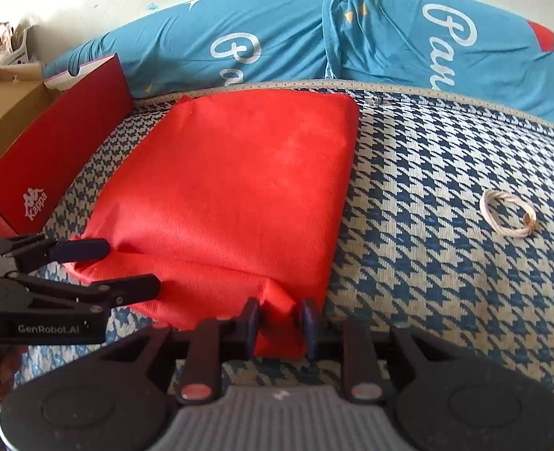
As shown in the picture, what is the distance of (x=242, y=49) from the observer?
0.374 metres

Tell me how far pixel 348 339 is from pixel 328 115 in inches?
9.61

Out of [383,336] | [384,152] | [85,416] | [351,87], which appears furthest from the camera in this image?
[351,87]

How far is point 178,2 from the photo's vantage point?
0.406 metres

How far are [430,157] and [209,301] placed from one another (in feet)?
0.796

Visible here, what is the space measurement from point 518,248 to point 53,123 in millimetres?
538

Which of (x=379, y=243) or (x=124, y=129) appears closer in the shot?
(x=379, y=243)

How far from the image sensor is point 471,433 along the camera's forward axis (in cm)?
3.2

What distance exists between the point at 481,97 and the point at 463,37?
0.091 meters

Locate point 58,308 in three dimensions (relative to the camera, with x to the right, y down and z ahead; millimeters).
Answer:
(-110, 40, 110)

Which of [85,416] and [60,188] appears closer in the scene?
[85,416]

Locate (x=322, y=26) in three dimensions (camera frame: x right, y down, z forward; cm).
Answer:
(6.1, -27.6, 32.6)

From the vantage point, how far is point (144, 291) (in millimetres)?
172

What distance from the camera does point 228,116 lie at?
0.303 meters

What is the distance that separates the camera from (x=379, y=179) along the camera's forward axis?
245 mm

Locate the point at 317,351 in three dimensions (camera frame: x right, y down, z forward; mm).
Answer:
(14, 45, 96)

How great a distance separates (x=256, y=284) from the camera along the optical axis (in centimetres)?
17.3

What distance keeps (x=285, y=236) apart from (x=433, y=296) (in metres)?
0.111

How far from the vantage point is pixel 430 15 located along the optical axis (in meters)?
0.274

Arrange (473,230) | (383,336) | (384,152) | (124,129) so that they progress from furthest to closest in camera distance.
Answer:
(124,129) → (384,152) → (473,230) → (383,336)

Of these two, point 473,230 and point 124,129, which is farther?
point 124,129

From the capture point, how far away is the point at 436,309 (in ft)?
0.534

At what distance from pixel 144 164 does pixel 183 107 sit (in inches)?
4.03
